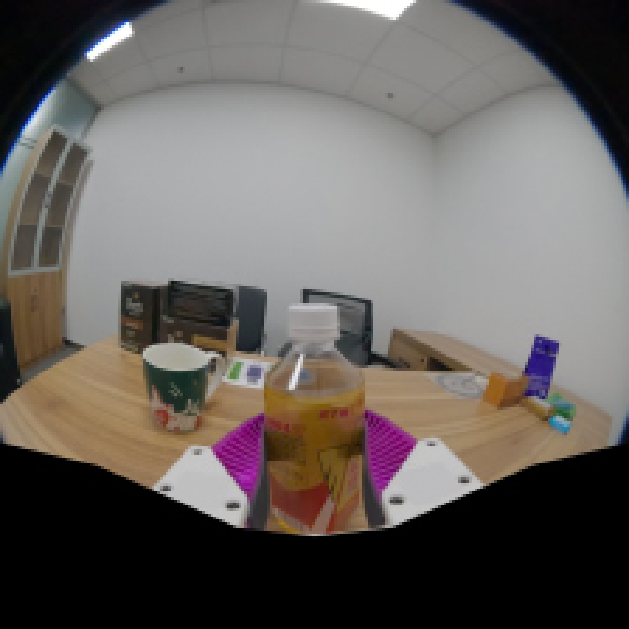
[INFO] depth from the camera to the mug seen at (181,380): 0.2 m
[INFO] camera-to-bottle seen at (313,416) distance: 0.1 m
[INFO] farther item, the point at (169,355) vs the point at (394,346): the point at (394,346)
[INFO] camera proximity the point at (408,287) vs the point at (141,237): the point at (141,237)
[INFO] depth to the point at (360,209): 1.6 m
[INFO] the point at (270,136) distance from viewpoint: 1.4 m
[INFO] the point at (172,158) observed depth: 1.2 m
